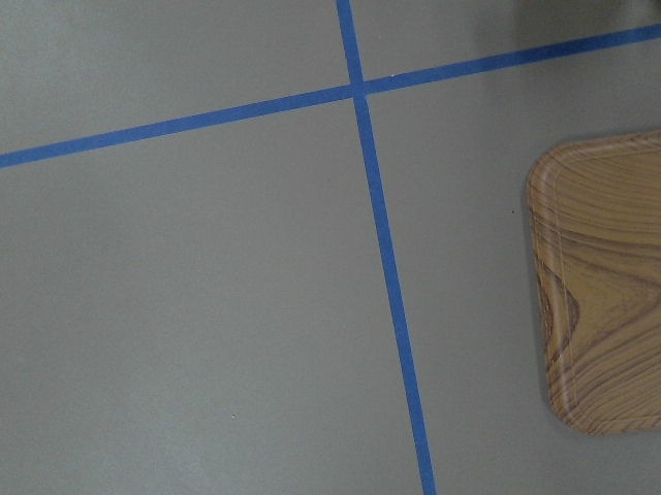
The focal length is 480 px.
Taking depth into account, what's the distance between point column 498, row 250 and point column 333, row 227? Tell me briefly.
Somewhere around 12.6 centimetres.
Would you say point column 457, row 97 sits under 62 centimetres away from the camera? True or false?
True
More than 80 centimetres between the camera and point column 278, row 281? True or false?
False
